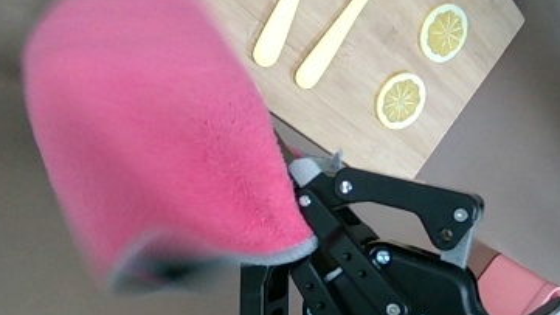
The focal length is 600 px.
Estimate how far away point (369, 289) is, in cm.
23.6
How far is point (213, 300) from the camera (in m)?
0.601
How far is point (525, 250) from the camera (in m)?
0.886
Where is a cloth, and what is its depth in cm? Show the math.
Position in the image: (154, 134)
Edges: (49, 175), (262, 97)
Apparent size = √((262 - 49)² + (175 - 97)²) = 227 px
Actual size ≈ 9.6 cm
Distance from the camera = focal length × actual size / apparent size = 600 × 9.6 / 227 = 25.4 cm
